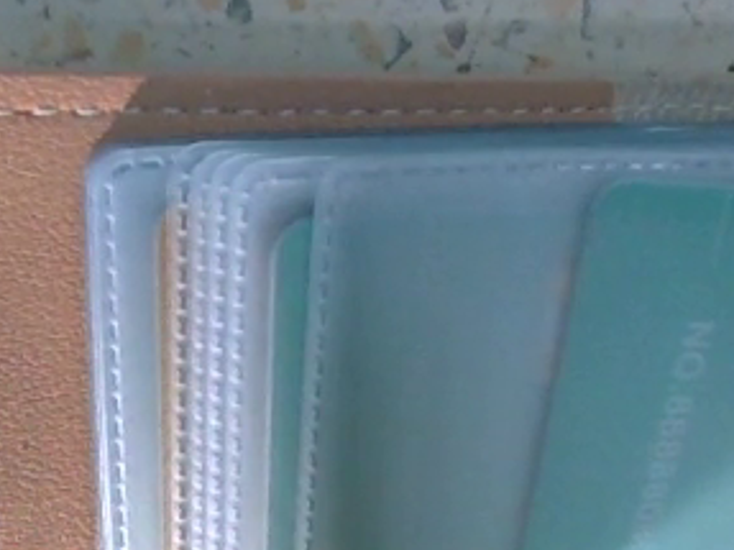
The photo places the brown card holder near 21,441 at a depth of 8 cm.
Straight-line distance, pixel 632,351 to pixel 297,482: 3 cm.
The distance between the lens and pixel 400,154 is 8 cm.
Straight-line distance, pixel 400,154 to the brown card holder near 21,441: 4 cm.
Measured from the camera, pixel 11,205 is 8 cm away.
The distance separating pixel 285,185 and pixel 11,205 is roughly 2 cm.
